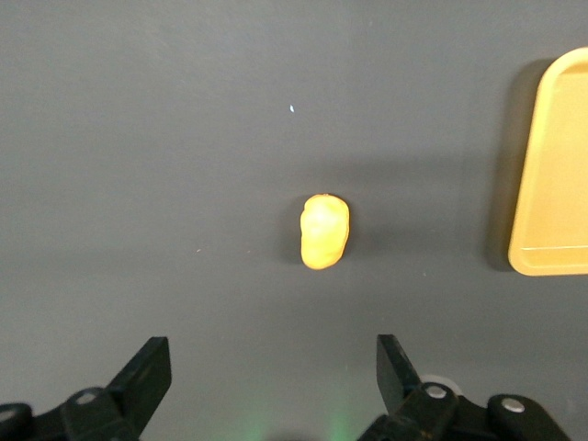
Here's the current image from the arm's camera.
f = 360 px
Q1. from the fingertips, is the potato at column 324, row 231 under 0.6 m away
Return a boolean.
A1. True

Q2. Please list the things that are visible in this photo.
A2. The photo shows a small yellow lump, part of a yellow-orange tray and two black gripper fingers on a grey surface.

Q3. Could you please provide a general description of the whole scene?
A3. The photo shows a plain grey surface with a smooth, irregular yellow lump near the middle. A yellow-orange tray with rounded corners is partly visible at the right edge. Two black gripper fingers extend into view from the bottom.

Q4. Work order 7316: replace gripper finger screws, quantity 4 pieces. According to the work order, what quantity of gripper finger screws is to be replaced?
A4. 4 pieces

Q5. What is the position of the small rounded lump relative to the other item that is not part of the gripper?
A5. The lump lies on the grey surface, to the left of the yellow-orange tray.

